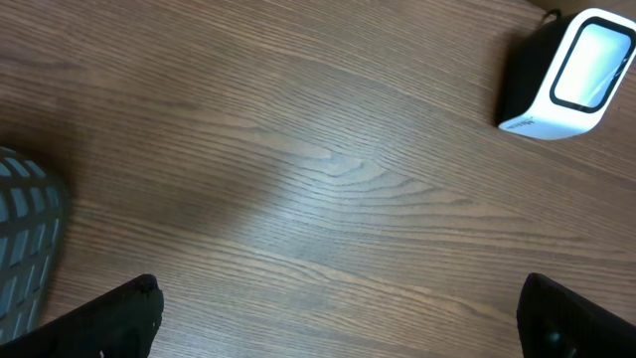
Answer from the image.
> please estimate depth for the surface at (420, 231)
~38.0 centimeters
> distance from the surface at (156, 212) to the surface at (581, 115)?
~45.5 centimeters
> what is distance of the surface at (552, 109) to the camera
~33.4 centimeters
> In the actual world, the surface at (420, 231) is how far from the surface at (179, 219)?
~26.7 centimeters
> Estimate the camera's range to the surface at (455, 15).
~37.6 centimeters
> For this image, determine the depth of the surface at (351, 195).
~36.0 centimeters
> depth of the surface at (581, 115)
~34.1 centimeters
